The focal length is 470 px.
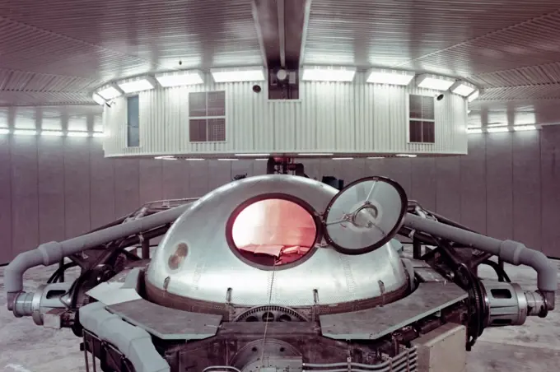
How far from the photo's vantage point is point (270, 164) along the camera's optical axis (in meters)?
11.8

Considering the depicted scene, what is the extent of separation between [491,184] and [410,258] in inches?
553

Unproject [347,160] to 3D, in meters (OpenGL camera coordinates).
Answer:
(3.14, 1.18, -22.09)

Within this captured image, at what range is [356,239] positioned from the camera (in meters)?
6.16

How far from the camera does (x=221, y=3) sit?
685cm

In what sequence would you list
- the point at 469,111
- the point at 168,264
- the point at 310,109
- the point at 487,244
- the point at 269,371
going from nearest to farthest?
the point at 269,371 → the point at 168,264 → the point at 487,244 → the point at 310,109 → the point at 469,111

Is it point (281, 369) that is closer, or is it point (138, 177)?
point (281, 369)

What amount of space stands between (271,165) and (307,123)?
1.85m

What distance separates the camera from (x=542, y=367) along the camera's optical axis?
995cm

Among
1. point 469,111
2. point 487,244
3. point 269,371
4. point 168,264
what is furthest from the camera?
point 469,111

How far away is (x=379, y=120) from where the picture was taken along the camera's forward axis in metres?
10.9

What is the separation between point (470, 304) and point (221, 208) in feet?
14.1

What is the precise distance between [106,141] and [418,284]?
9337 millimetres

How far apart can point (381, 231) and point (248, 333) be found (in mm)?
2108

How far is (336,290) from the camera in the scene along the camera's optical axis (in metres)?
6.29

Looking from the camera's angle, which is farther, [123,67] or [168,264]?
[123,67]

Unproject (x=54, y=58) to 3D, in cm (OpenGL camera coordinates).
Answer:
(-447, 254, -938)

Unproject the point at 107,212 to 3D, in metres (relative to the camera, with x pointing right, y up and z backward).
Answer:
(-8.03, -1.25, -21.98)

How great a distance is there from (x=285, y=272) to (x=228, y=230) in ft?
3.54

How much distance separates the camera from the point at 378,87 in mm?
10898

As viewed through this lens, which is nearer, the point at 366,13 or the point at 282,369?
the point at 282,369

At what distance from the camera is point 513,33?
795 centimetres

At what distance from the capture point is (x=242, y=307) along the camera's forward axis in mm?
6148
